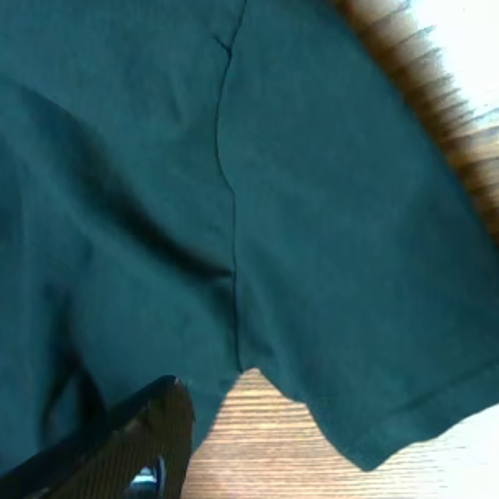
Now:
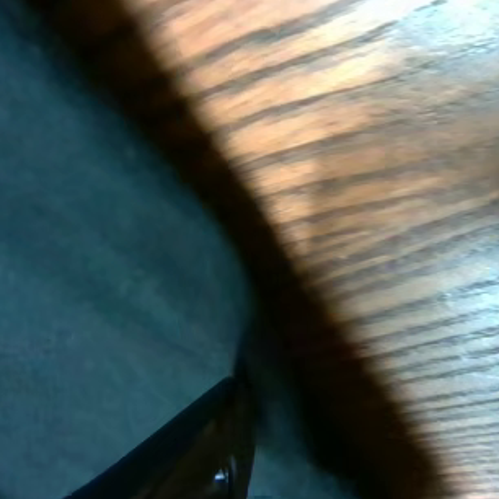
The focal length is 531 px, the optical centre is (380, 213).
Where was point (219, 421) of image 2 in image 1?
on the gripper
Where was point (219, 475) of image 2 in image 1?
on the gripper
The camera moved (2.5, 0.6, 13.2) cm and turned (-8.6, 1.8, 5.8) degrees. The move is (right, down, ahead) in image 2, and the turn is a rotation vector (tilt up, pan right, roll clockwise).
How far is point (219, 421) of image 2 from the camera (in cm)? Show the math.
Same point in image 1: it moves with the camera, so can't triangulate
Depth ≈ 7.7 cm
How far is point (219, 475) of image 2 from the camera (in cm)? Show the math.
Same point in image 1: it moves with the camera, so can't triangulate
Depth ≈ 7.9 cm
